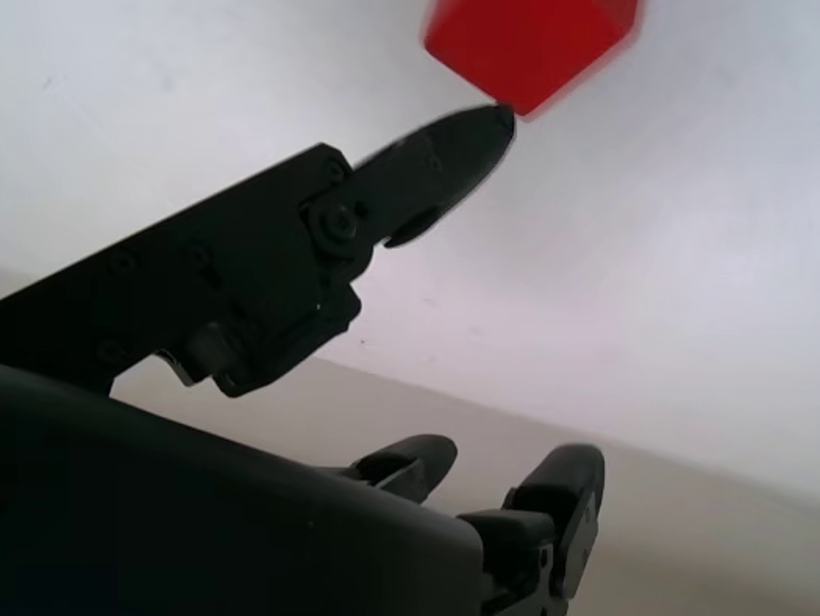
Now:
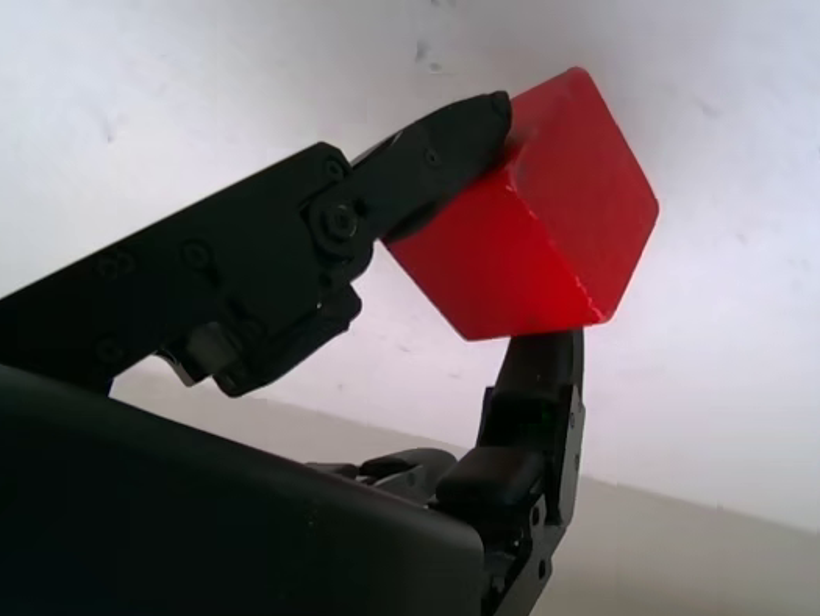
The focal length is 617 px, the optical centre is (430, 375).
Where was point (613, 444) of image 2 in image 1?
[622, 403]
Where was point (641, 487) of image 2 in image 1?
[648, 448]
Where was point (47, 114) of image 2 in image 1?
[114, 66]
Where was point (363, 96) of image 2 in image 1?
[409, 54]
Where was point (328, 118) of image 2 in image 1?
[375, 74]
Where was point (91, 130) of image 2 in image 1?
[153, 81]
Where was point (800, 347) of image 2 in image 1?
[803, 307]
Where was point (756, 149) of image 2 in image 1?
[767, 112]
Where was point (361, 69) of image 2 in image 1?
[409, 29]
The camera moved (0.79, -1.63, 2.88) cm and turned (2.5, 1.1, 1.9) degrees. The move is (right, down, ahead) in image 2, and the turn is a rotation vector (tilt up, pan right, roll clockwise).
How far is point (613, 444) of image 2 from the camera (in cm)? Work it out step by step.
Same point in image 1: (622, 403)
Lens distortion: small
With the camera's turn undone = (622, 403) rotated by (-2.5, -1.1, -1.9) degrees = (611, 424)
Parallax in y = 424 - 444 = -20 px
Pixels from centre = 424 - 375 = 49 px
Depth = (focal length * move down - pixels from centre * move ahead) / parallax = (617 * (-1.63) - 49 * 2.88) / (-20) = (-1005.71 - 141.12) / (-20) = -1146.83 / (-20) = 57.3 cm
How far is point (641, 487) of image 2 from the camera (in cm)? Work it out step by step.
Same point in image 1: (648, 448)
Lens distortion: small
With the camera's turn undone = (648, 448) rotated by (-2.5, -1.1, -1.9) degrees = (639, 468)
Parallax in y = 468 - 487 = -19 px
Pixels from centre = 468 - 375 = 93 px
Depth = (focal length * move down - pixels from centre * move ahead) / parallax = (617 * (-1.63) - 93 * 2.88) / (-19) = (-1005.71 - 267.84) / (-19) = -1273.55 / (-19) = 67.0 cm
